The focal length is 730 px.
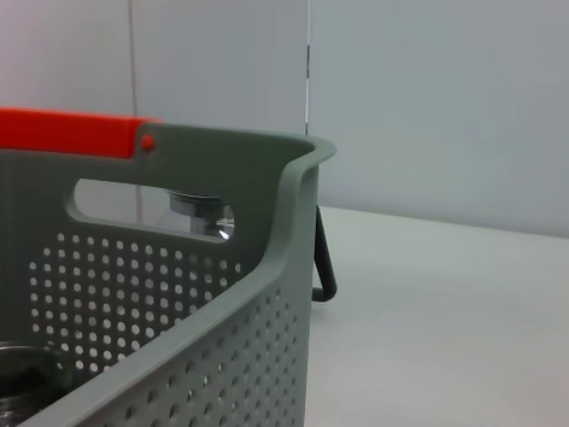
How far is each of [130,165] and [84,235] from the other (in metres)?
0.055

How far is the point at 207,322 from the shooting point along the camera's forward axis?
0.773 feet

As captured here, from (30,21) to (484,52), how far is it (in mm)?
527

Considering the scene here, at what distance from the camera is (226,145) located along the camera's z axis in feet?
1.256

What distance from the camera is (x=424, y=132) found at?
2.921 feet

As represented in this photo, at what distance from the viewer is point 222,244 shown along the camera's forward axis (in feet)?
1.305

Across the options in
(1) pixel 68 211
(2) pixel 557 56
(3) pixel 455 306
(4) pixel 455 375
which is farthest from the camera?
(2) pixel 557 56

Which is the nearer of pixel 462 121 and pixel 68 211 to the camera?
pixel 68 211

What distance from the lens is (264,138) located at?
14.60 inches

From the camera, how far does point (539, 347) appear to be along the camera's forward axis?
56.8 centimetres

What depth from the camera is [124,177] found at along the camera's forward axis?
41.4cm

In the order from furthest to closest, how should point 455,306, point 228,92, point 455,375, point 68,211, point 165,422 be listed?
point 228,92 → point 455,306 → point 455,375 → point 68,211 → point 165,422

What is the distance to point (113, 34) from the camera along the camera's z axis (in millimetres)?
577

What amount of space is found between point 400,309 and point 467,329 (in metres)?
0.062

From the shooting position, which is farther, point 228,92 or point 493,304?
point 228,92

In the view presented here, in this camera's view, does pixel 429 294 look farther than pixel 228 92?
No

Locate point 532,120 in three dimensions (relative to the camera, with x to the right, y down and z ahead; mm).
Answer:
(283, -107, 836)

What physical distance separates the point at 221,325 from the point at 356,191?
71.6 cm

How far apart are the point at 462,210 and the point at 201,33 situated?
412mm

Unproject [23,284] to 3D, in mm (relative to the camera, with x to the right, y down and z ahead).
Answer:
(-157, 42, 450)

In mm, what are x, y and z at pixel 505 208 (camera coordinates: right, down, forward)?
(263, -7, 872)

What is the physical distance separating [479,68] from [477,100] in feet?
0.124

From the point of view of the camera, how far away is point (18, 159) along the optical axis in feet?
1.425
